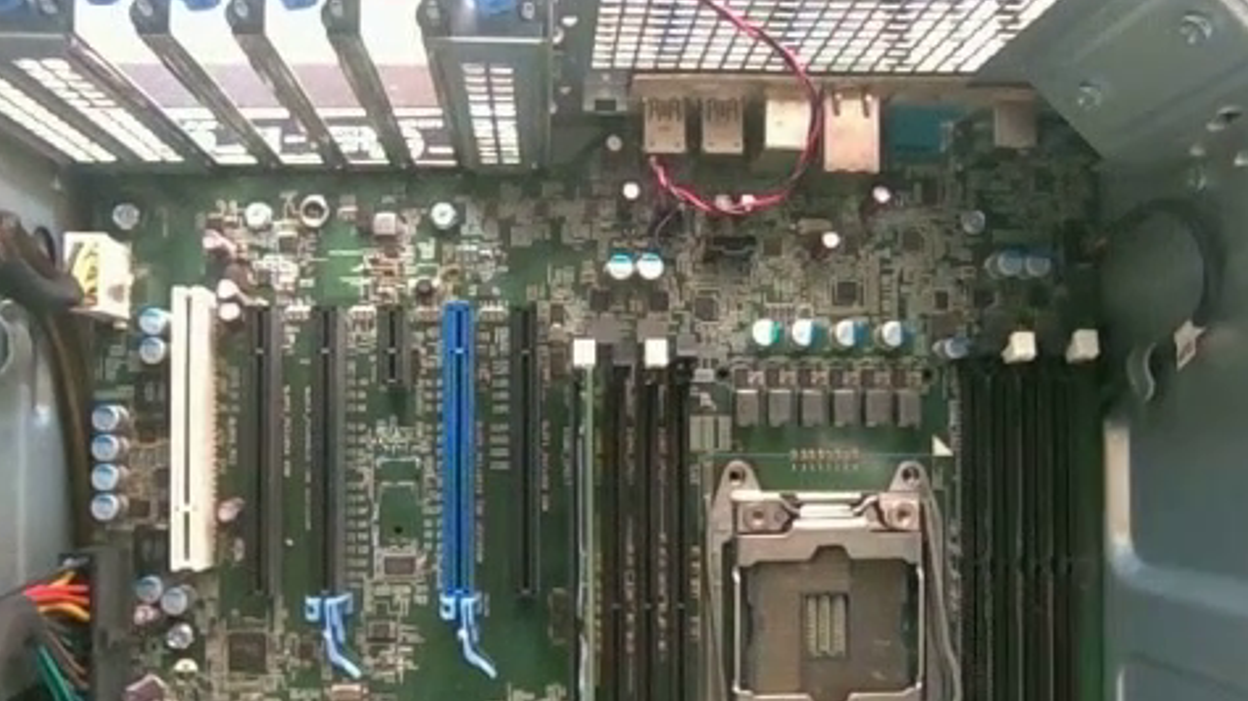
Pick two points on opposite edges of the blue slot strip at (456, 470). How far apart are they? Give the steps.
True span: about 10.9 cm
Edges: (446, 307), (469, 662)
Span in the image = sqrt((469 - 446)^2 + (662 - 307)^2) = 356 px
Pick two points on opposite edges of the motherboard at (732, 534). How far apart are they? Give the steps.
True span: about 30.9 cm
Edges: (133, 548), (1091, 527)
Span in the image = sqrt((1091 - 133)^2 + (548 - 527)^2) = 958 px
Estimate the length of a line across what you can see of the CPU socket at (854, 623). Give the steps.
True span: about 7.7 cm
Edges: (709, 623), (943, 623)
Span in the image = 943 - 709 = 234 px
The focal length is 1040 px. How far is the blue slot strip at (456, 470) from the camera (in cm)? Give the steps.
Depth = focal length * true span / span in the image = 1040 * 10.9 / 356 = 31.8 cm
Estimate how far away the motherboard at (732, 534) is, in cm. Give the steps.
Depth = focal length * true span / span in the image = 1040 * 30.9 / 958 = 33.5 cm
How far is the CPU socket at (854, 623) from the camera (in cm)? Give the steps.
Depth = focal length * true span / span in the image = 1040 * 7.7 / 234 = 34.2 cm
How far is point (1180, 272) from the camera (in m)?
0.298
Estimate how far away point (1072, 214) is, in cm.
34.2
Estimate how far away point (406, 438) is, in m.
0.332
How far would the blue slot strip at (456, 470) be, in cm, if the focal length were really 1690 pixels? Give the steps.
Depth = focal length * true span / span in the image = 1690 * 10.9 / 356 = 51.7 cm
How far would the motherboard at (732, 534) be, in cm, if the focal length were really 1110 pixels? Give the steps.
Depth = focal length * true span / span in the image = 1110 * 30.9 / 958 = 35.8 cm
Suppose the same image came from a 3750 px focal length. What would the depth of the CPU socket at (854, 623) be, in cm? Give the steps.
Depth = focal length * true span / span in the image = 3750 * 7.7 / 234 = 123.4 cm
